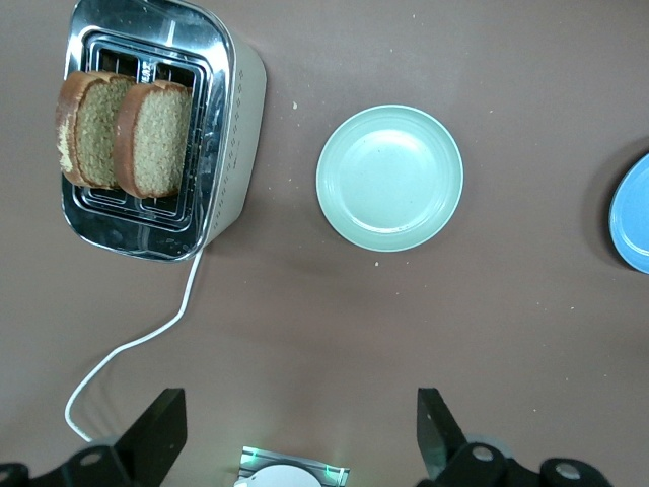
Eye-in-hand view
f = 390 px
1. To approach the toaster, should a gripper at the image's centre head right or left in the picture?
left
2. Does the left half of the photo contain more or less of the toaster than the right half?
more
